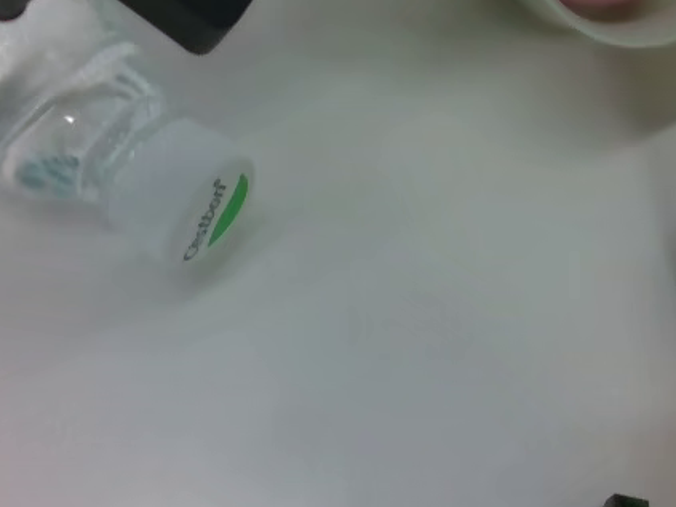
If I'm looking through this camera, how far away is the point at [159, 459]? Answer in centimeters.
Roughly 22.9 cm.
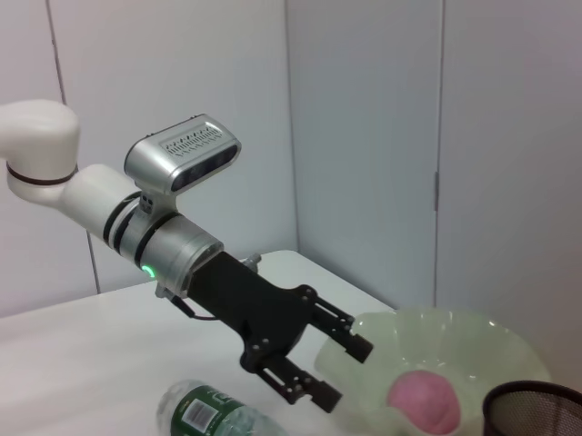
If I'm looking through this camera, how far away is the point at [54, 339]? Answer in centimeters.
Roughly 74.0 cm.
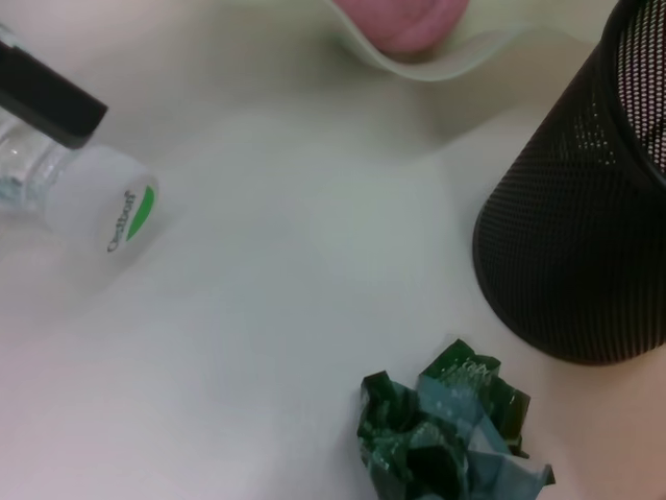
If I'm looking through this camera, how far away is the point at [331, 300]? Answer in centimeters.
Roughly 22.1 cm.
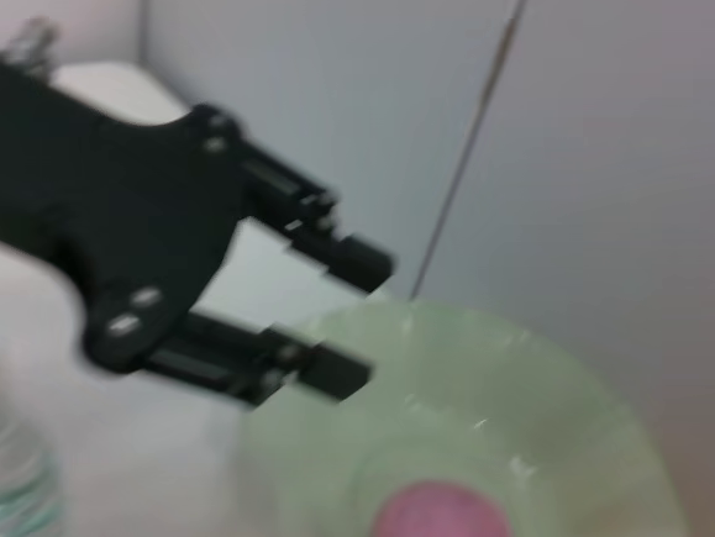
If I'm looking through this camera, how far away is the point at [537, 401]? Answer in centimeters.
Roughly 42.7 cm.
